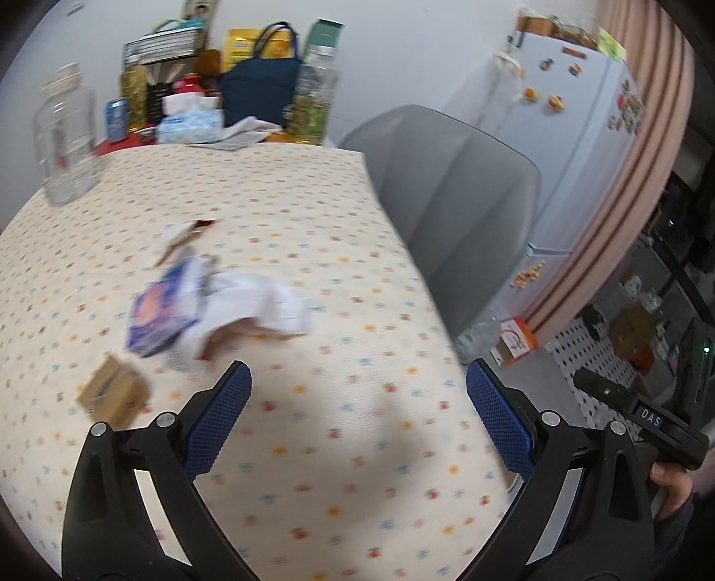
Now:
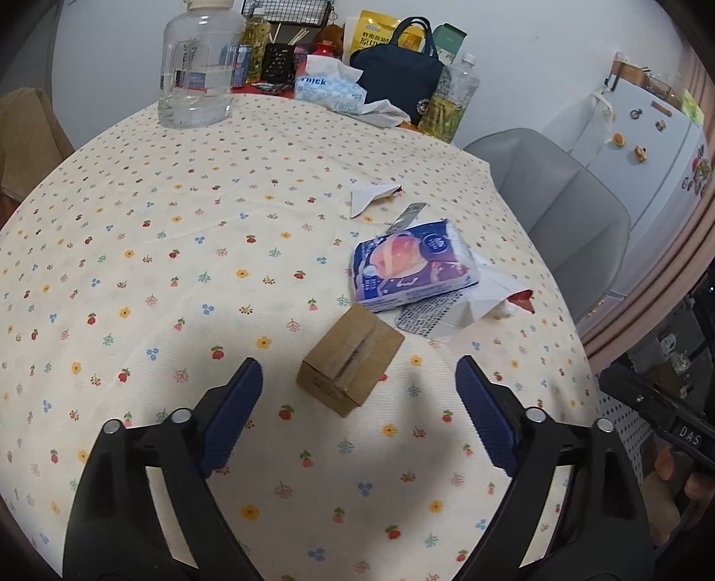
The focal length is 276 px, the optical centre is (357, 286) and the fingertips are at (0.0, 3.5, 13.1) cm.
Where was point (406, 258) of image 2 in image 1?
[153, 306]
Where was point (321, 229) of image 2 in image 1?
[128, 286]
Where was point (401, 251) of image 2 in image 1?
[152, 300]
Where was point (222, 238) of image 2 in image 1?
[66, 311]
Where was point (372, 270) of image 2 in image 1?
[135, 321]
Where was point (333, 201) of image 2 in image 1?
[145, 254]
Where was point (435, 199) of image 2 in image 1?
[258, 217]
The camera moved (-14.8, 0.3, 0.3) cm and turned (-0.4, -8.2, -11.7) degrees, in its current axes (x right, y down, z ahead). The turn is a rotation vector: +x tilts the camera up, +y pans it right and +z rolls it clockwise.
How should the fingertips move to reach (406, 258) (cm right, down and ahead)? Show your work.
Same point in image 1: (153, 306)
Lens distortion: too large to triangulate
Depth by eye ≈ 16.5 cm
Right of the camera = (x - centre x) · depth / focal length = (406 - 357) · 16.5 / 276 = 2.9 cm
Down from the camera = (y - centre y) · depth / focal length = (258 - 286) · 16.5 / 276 = -1.7 cm
Offset = (right, down, depth) - fingertips = (2.9, -1.7, 16.5) - (0.0, 3.5, 13.1) = (2.9, -5.2, 3.4) cm
Between the fingers? no
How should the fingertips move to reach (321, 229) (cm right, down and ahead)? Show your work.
Same point in image 1: (128, 286)
Lens distortion: too large to triangulate
Depth by eye ≈ 20.8 cm
Right of the camera = (x - centre x) · depth / focal length = (321 - 357) · 20.8 / 276 = -2.7 cm
Down from the camera = (y - centre y) · depth / focal length = (229 - 286) · 20.8 / 276 = -4.3 cm
Offset = (right, down, depth) - fingertips = (-2.7, -4.3, 20.8) - (0.0, 3.5, 13.1) = (-2.7, -7.8, 7.7) cm
Between the fingers? no
